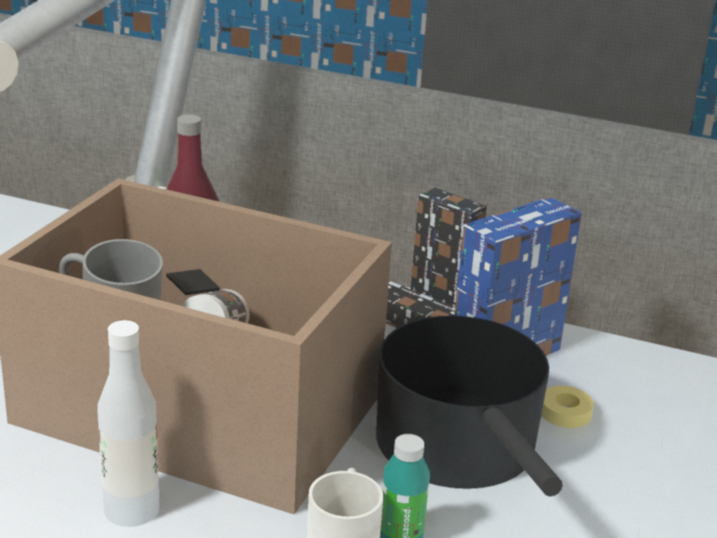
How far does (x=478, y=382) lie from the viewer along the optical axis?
4.971ft

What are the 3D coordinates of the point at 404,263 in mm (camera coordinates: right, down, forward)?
(78, -10, 2006)

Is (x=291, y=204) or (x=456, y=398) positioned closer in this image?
(x=456, y=398)

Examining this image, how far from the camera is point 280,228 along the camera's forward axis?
1455 mm

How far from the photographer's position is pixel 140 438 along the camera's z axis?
1227mm

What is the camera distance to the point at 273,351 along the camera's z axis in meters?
1.22

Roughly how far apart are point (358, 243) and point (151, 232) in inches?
11.50

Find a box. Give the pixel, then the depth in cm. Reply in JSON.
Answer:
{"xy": [441, 242], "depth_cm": 166.1}

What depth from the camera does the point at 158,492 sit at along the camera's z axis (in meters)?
1.29

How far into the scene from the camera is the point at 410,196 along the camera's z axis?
1.95 metres

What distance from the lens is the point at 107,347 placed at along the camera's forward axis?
1309 mm

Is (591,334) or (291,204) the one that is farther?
(291,204)

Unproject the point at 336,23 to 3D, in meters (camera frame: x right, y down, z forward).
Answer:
(-0.072, -0.799, 3.871)

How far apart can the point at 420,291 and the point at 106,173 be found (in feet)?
2.38

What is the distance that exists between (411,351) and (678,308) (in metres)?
0.58

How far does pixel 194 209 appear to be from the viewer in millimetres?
1494

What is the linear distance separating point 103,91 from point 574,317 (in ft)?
2.94
